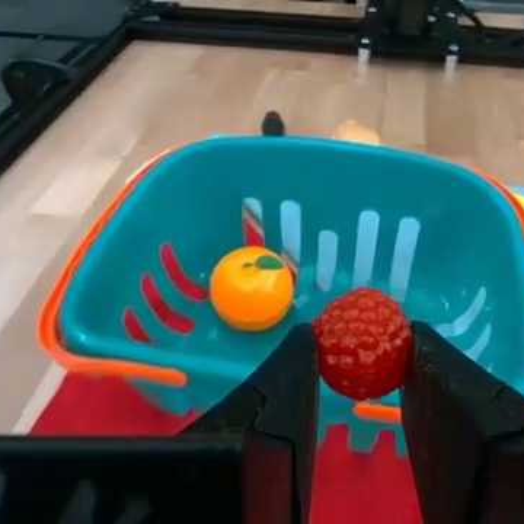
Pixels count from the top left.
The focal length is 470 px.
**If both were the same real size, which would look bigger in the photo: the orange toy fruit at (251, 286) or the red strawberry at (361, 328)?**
the red strawberry

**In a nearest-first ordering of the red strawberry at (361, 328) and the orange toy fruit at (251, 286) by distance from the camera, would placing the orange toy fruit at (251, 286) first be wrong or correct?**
wrong

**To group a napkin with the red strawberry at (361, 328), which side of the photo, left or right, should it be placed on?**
right

